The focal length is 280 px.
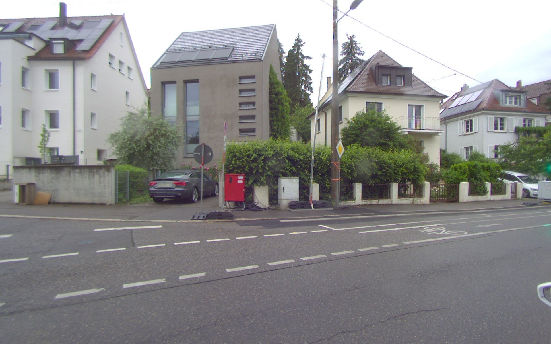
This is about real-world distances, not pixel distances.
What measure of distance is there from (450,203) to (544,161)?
549 inches

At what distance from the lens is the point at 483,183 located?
1803 centimetres

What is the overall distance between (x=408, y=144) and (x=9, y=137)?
92.3 ft

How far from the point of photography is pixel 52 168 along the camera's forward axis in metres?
11.4

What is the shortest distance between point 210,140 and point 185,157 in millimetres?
2088

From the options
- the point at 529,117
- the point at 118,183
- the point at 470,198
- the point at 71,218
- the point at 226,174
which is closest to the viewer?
the point at 71,218

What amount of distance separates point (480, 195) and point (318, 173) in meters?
12.1

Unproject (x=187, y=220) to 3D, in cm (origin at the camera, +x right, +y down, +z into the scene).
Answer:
(-258, 128, 809)

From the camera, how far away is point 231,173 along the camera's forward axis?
34.1 ft

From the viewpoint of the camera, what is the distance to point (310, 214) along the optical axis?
9299mm

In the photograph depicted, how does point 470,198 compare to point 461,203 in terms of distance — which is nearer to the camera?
point 461,203

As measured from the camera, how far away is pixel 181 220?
805 centimetres

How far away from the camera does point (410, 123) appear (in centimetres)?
2345

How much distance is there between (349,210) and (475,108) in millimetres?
28838

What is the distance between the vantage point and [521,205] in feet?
48.6

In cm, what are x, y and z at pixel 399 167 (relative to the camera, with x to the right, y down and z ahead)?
(624, -31, 1452)

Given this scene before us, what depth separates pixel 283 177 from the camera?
11089 millimetres

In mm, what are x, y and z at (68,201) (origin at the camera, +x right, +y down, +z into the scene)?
(-8372, 1076, 11320)

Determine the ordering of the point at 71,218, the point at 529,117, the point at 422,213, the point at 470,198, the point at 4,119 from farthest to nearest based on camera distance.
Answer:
the point at 529,117, the point at 4,119, the point at 470,198, the point at 422,213, the point at 71,218

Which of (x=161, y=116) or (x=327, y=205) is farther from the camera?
(x=161, y=116)

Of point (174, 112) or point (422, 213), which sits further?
point (174, 112)

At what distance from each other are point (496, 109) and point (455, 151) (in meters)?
5.79

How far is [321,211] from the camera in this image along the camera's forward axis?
406 inches
